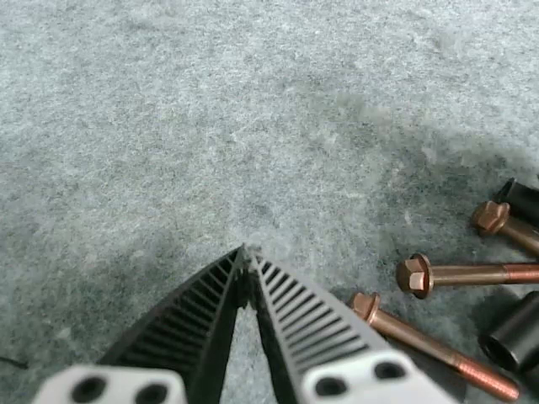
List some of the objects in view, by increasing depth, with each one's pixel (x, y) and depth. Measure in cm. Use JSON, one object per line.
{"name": "black cylindrical socket", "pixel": [530, 377], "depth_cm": 14.7}
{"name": "black cylindrical socket", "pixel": [512, 342], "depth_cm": 15.0}
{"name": "copper flange bolt", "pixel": [366, 307], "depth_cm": 15.7}
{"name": "copper flange bolt", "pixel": [416, 275], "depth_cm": 16.4}
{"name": "copper flange bolt", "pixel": [491, 218], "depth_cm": 17.9}
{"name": "black cylindrical socket", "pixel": [523, 200], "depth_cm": 18.4}

